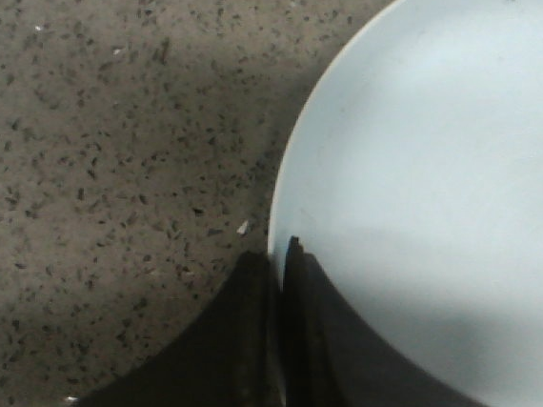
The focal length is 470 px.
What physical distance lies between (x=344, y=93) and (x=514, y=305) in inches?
3.32

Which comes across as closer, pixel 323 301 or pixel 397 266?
pixel 323 301

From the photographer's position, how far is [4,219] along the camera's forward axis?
0.134m

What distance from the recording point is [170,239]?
0.137 m

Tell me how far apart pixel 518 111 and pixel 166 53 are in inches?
4.53

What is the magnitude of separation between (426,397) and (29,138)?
0.126m

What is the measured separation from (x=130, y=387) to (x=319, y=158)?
9.6 cm

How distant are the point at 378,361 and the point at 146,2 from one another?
126 millimetres

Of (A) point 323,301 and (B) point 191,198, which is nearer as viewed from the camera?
(A) point 323,301

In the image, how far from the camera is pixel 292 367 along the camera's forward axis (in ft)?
0.332

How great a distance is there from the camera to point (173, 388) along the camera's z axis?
0.208ft

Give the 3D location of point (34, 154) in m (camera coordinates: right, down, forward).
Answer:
(-0.069, -0.014, 0.137)

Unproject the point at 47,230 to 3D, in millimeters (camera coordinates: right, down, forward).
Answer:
(-64, 7, 135)

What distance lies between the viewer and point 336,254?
0.144 m

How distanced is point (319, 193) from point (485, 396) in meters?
0.077

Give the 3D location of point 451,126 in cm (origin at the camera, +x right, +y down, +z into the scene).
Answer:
(5.8, -2.5, 15.0)

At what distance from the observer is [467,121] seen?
0.151 metres

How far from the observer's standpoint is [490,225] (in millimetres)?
148

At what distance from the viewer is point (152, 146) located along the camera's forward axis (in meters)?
0.140

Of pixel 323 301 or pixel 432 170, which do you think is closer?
pixel 323 301

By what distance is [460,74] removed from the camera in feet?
0.495
